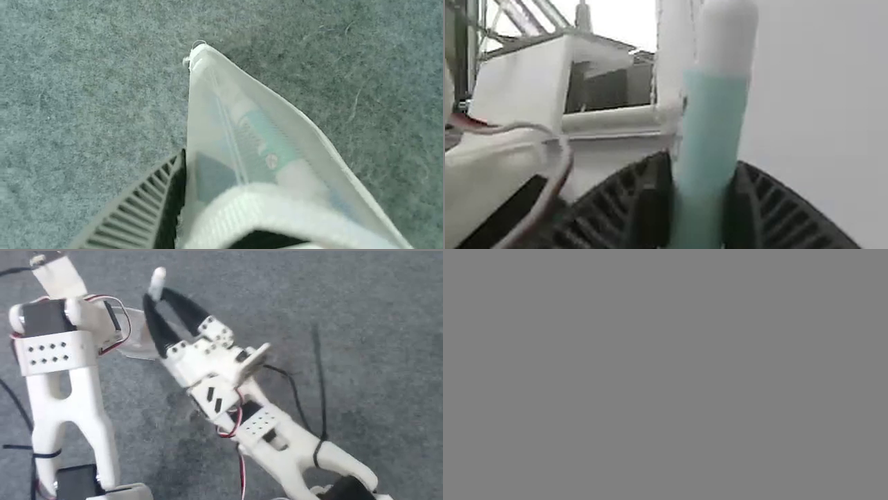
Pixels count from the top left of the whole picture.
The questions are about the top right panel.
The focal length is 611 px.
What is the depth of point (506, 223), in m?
0.138
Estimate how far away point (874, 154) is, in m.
0.485
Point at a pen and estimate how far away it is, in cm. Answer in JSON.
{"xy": [702, 129], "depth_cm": 12.1}
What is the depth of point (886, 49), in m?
0.484
